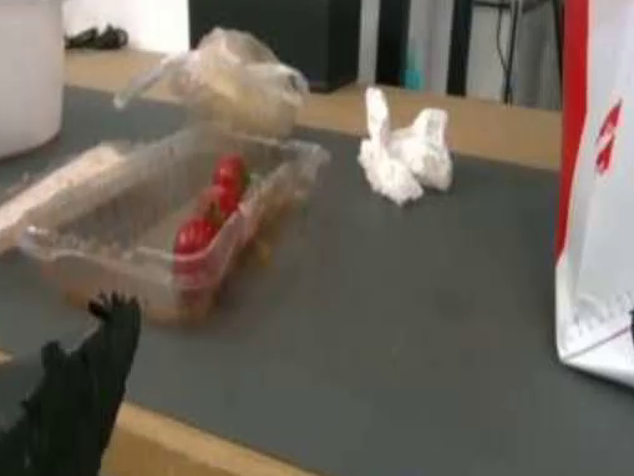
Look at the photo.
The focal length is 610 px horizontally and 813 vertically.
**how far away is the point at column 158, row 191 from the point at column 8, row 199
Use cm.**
9.3 centimetres.

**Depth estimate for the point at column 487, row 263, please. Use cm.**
35.8 centimetres.

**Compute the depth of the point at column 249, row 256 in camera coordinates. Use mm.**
355 millimetres.

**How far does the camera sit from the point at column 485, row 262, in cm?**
36.1 centimetres.

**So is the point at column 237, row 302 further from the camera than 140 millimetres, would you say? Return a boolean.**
True

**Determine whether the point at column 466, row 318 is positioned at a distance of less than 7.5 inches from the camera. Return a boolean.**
False

